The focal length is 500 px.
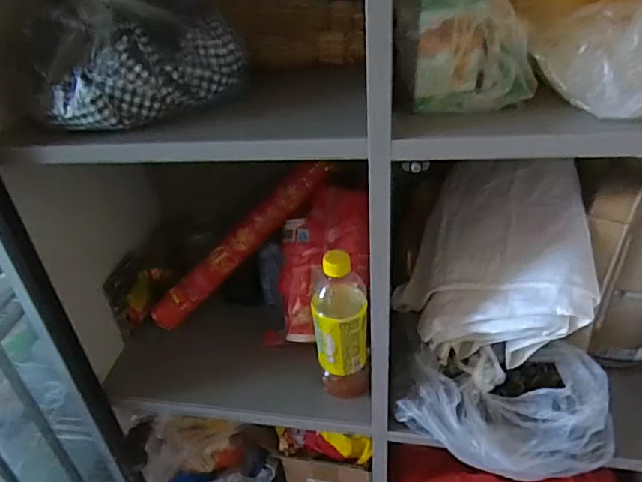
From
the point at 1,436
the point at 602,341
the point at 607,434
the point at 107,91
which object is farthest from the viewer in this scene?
the point at 1,436

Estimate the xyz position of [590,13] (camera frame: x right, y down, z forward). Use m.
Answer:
(0.198, -0.169, 0.398)

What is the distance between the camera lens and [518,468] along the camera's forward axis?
562 millimetres

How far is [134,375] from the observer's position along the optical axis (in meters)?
0.815

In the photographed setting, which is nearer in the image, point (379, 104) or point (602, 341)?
point (379, 104)

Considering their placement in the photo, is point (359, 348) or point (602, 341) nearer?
point (359, 348)

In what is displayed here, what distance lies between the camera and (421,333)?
2.077ft

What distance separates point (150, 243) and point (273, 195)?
0.893 ft

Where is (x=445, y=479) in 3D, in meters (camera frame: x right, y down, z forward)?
(0.195, 0.380, 0.827)

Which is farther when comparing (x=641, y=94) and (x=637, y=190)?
(x=637, y=190)

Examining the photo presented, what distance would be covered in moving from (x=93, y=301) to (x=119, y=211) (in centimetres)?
15.4

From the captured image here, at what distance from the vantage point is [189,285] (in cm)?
79.0

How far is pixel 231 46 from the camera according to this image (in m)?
0.499

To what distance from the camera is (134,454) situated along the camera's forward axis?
2.589 feet

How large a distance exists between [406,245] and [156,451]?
575 mm

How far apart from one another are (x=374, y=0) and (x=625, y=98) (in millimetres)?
190

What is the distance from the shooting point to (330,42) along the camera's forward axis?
23.05 inches

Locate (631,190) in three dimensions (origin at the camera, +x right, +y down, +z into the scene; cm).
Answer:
(30.5, -5.1, 53.4)

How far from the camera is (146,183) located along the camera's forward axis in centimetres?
83.7

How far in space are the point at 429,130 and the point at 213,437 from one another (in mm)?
684

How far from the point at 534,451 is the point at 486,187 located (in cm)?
30.0

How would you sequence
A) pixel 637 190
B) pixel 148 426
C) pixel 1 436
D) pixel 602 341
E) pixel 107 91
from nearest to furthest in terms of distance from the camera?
pixel 107 91 → pixel 637 190 → pixel 602 341 → pixel 148 426 → pixel 1 436

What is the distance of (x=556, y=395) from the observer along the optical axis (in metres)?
0.584
